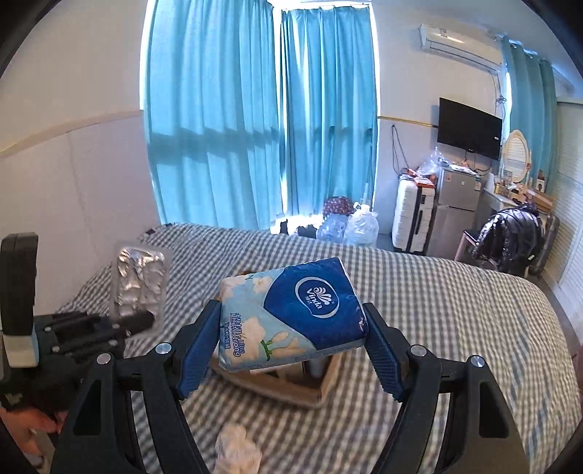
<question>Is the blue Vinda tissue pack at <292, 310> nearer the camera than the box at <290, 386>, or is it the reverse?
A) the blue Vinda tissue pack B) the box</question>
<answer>A</answer>
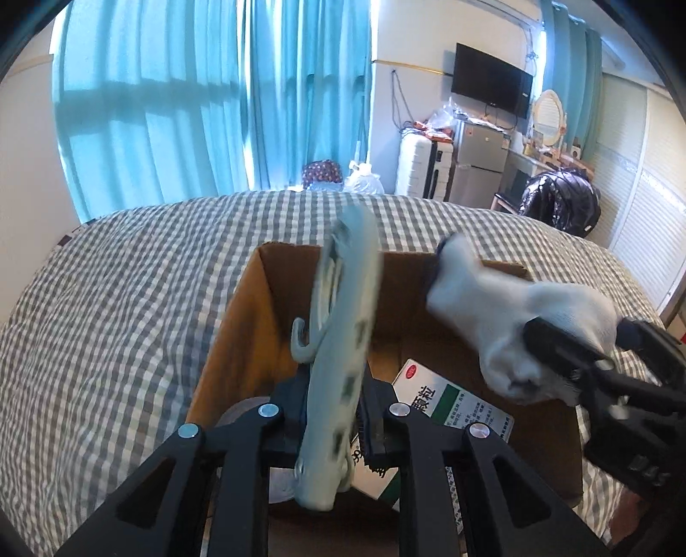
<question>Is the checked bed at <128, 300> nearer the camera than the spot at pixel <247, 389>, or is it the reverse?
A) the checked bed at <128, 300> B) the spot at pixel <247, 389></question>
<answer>B</answer>
